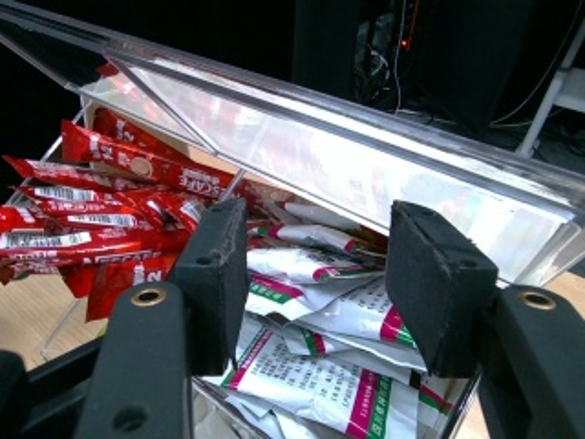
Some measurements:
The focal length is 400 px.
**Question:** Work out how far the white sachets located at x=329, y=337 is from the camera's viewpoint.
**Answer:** 17.0 centimeters, roughly.

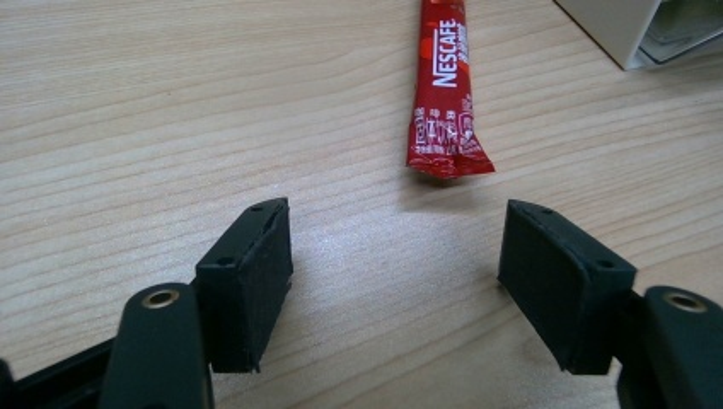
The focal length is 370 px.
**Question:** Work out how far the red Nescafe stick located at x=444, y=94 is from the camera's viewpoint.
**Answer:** 12.9 centimeters, roughly.

